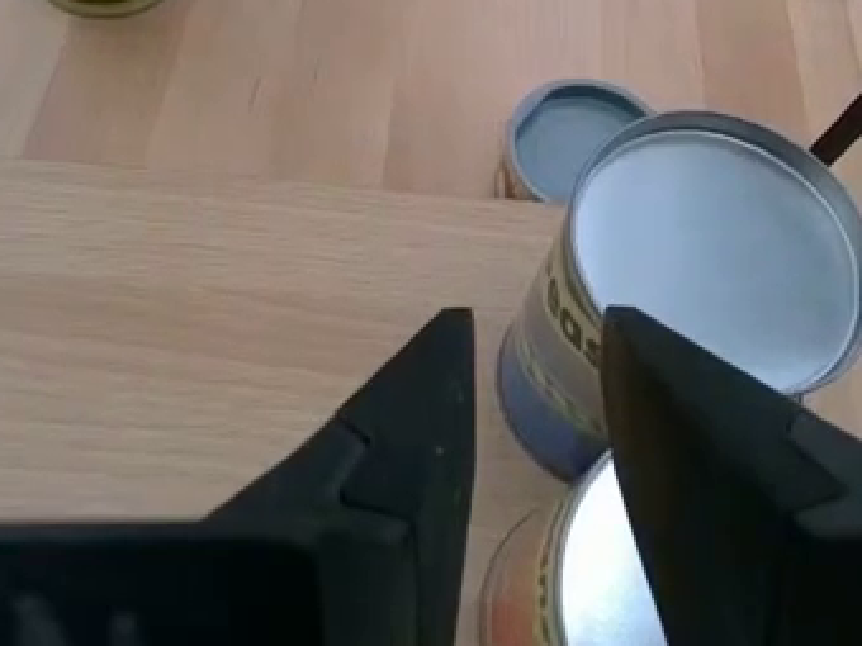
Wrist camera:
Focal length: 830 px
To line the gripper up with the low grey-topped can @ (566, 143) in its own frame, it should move 2.8 cm to the right and 3.5 cm down.
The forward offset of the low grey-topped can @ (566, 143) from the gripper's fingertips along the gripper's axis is 21.5 cm.
